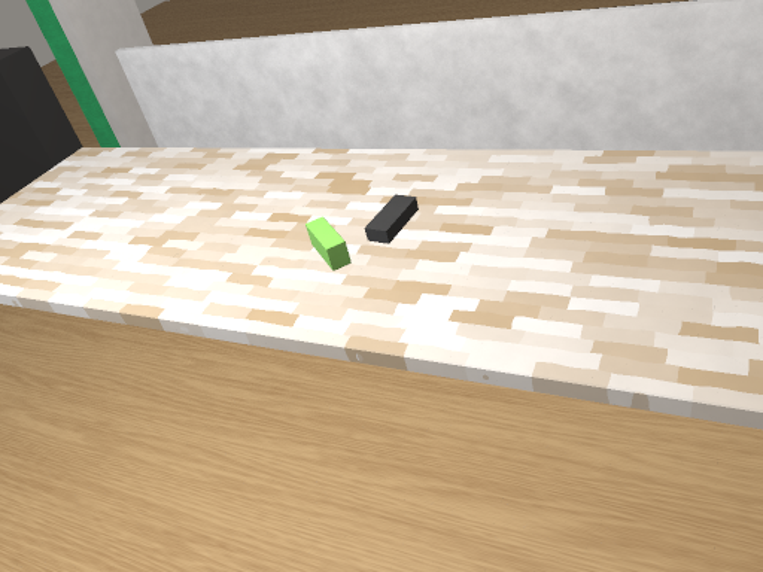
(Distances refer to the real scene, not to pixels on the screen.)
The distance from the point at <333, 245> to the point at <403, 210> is 14.6 cm.
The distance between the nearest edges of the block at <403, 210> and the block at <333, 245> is 4.7 cm.
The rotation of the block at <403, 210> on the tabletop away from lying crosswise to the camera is 60°.
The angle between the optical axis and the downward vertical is 53°.
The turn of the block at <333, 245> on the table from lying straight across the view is 64°.
